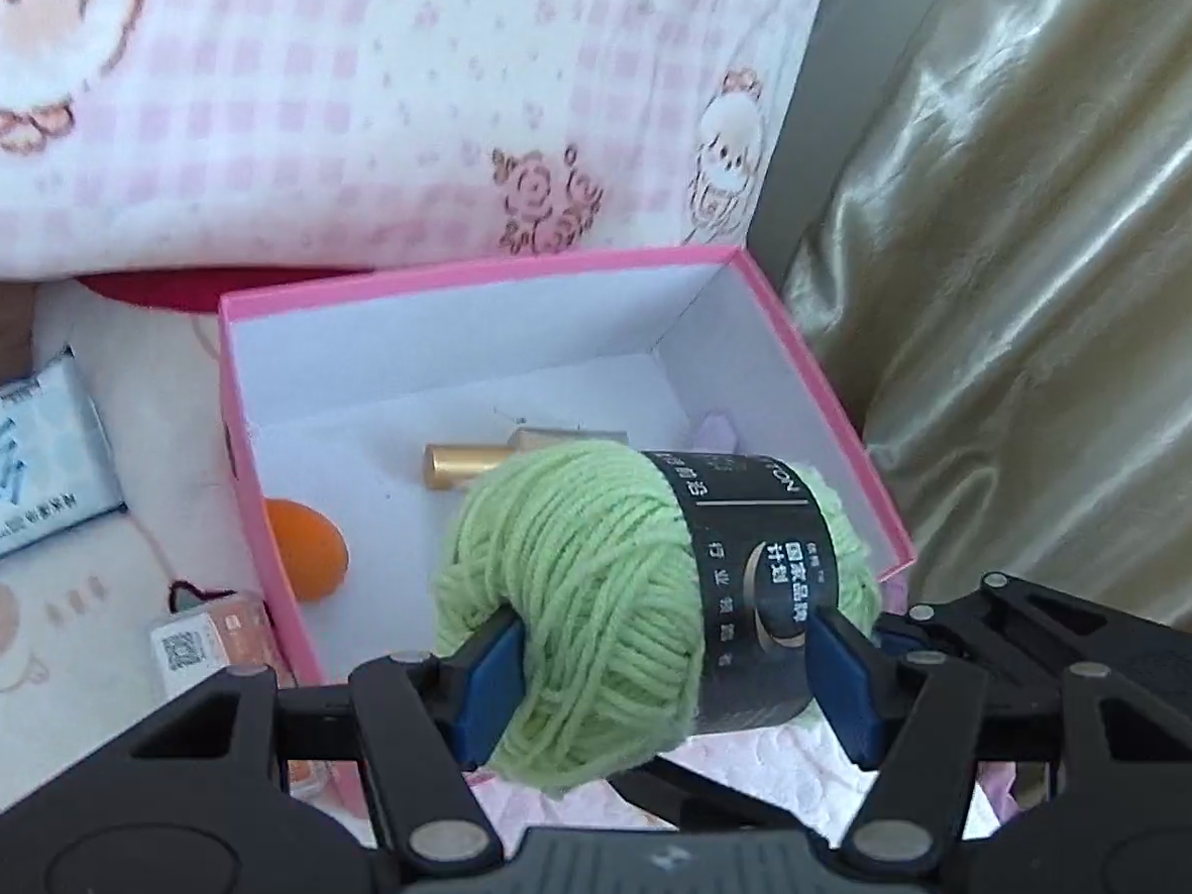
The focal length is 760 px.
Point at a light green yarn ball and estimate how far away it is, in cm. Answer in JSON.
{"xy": [577, 537], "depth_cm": 13.7}
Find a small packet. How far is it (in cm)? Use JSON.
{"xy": [22, 495], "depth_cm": 24.9}
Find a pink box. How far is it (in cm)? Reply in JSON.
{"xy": [353, 372], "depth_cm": 35.2}
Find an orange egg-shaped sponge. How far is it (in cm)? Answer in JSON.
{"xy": [314, 550], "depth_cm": 30.8}
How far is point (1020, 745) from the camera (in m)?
0.087
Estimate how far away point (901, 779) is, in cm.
7.0
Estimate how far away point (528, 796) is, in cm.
32.8
